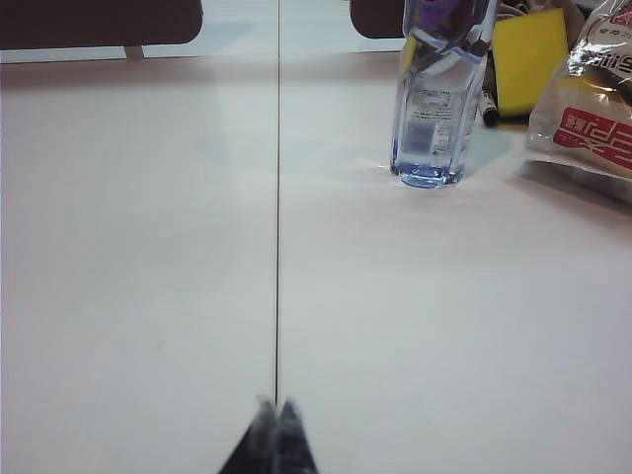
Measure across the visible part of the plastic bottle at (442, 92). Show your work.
Actual span ≈ 6.0 cm
Edge pixels: (397, 88), (480, 96)
Span in the image = √((480 - 397)² + (96 - 88)²) = 83 px
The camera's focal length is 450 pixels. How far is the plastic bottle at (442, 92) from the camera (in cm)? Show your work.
Distance = focal length × actual span / span in the image = 450 × 6.0 / 83 = 32.5 cm
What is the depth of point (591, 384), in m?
0.229
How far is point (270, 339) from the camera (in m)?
0.251
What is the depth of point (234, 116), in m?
0.484
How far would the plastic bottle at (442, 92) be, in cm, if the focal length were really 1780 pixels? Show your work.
Distance = focal length × actual span / span in the image = 1780 × 6.0 / 83 = 128.7 cm
